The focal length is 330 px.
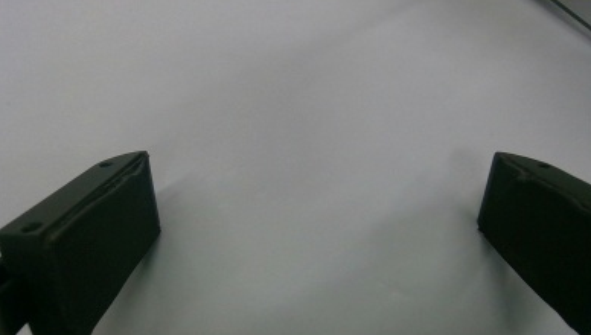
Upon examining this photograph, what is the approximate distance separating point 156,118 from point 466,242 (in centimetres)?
10.5

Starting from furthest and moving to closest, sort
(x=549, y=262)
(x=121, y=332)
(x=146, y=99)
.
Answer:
(x=146, y=99) → (x=121, y=332) → (x=549, y=262)

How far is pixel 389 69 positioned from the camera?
12.0 cm

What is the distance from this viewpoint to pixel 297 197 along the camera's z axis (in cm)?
10.0

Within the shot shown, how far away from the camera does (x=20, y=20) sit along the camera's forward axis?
5.05 inches

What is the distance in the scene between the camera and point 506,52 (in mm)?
123

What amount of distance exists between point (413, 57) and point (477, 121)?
1.29 inches

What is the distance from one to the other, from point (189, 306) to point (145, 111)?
65mm

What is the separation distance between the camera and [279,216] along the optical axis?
9.8 centimetres

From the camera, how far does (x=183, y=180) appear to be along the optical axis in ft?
0.336

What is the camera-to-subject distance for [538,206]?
0.213 ft

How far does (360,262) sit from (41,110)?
0.117 metres

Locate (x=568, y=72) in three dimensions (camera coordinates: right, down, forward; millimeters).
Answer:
(100, -35, 120)

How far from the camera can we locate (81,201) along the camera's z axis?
0.199 feet

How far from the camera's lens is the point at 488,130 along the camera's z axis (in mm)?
110

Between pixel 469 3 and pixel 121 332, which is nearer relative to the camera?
pixel 121 332

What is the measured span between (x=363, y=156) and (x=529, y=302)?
0.060 metres

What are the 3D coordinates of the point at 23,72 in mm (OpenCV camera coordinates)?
(-98, -35, 118)

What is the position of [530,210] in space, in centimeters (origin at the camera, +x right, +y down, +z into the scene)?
(4.8, 0.9, 6.7)

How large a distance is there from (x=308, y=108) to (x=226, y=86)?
3.0 centimetres

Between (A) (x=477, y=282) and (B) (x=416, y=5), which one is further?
(B) (x=416, y=5)

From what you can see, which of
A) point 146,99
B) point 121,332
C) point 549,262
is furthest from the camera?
point 146,99

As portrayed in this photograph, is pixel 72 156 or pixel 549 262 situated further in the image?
pixel 72 156
